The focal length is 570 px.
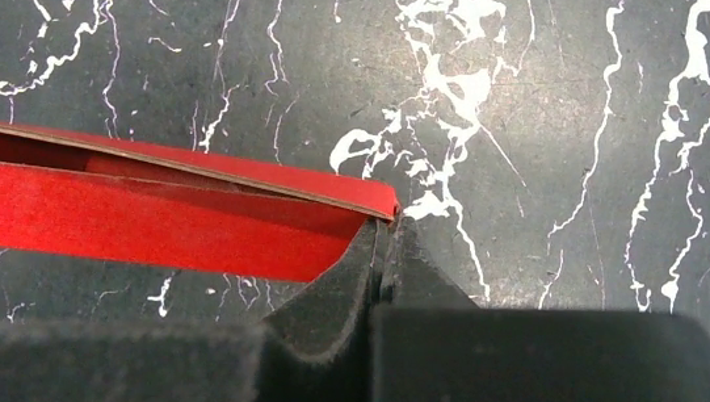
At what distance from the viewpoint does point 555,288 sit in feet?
0.777

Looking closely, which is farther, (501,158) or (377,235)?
(501,158)

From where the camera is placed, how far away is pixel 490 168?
0.232 m

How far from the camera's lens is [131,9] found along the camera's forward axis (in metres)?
0.232

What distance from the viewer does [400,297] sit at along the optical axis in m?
0.089

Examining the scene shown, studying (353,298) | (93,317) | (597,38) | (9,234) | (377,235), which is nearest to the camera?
(353,298)

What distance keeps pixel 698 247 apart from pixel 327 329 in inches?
8.51

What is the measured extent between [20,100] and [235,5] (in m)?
0.093

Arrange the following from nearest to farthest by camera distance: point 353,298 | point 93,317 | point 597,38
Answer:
point 353,298
point 597,38
point 93,317

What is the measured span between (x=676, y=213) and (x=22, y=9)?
0.280 m

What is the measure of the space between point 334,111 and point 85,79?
3.90 inches

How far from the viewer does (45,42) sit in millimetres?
235

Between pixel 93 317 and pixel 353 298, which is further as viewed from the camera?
pixel 93 317

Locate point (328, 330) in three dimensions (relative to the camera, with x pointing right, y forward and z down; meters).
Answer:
(-0.003, 0.077, 0.017)

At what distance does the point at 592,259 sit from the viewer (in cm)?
23.5

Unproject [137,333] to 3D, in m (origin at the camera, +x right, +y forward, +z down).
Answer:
(-0.013, 0.035, 0.008)

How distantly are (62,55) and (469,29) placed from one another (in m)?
0.163

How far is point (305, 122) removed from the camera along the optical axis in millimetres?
234

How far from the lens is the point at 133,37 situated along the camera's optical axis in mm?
233

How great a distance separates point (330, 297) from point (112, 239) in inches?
3.47

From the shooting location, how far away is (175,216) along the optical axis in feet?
0.506

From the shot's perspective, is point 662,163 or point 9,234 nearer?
point 9,234

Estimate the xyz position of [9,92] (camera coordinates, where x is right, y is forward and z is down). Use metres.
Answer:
(-0.136, 0.238, -0.043)
